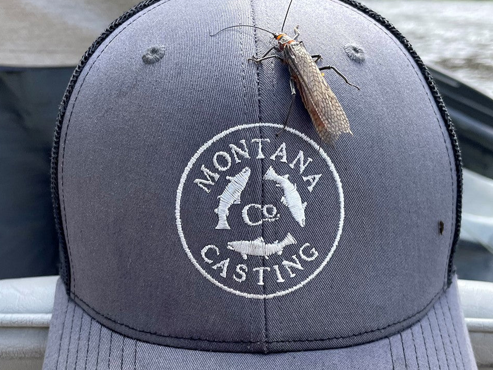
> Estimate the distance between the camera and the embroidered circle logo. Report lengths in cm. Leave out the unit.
32.8
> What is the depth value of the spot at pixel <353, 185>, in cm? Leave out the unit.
33.5
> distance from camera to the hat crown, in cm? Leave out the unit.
32.6
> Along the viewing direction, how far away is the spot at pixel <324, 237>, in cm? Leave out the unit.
33.4
